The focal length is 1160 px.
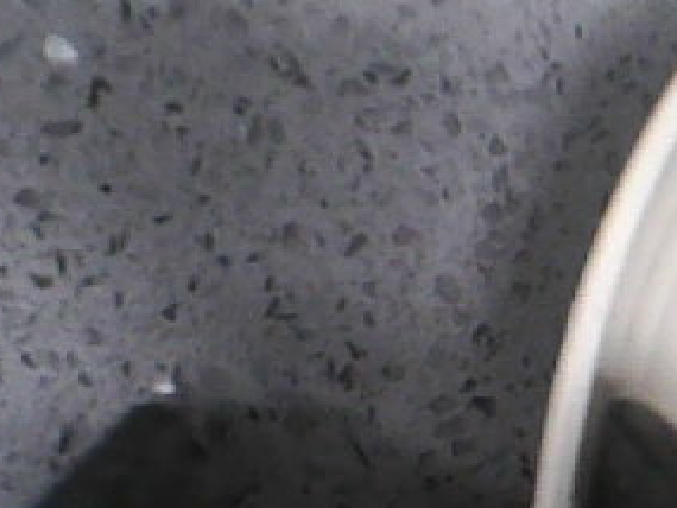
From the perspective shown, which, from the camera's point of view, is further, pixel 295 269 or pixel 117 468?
pixel 295 269

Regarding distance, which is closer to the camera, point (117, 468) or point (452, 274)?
point (117, 468)

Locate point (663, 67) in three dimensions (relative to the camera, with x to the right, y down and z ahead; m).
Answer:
(0.040, -0.023, 0.143)

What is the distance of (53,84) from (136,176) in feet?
0.043

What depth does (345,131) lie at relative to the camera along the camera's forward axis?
5.25 inches

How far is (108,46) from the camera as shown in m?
0.128

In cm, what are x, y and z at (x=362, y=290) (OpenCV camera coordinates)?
(0.3, 0.4, 13.3)

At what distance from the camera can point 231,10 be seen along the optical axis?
0.132 m

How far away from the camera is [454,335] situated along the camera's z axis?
13.5 cm

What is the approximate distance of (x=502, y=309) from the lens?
0.136 meters

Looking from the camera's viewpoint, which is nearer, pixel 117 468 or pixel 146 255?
pixel 117 468

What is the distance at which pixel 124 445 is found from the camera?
11.0cm

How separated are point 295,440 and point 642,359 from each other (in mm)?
40

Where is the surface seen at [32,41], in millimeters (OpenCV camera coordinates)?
(-33, -23, 127)

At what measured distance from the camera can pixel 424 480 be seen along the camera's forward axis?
13.3 cm

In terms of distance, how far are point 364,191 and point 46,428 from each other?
0.043m

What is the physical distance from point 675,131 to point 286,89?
4.4cm

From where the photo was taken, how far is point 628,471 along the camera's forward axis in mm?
104

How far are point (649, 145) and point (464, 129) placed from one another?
3.0 centimetres

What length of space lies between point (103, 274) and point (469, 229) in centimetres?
4.2

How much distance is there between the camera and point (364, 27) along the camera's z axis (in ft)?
0.442
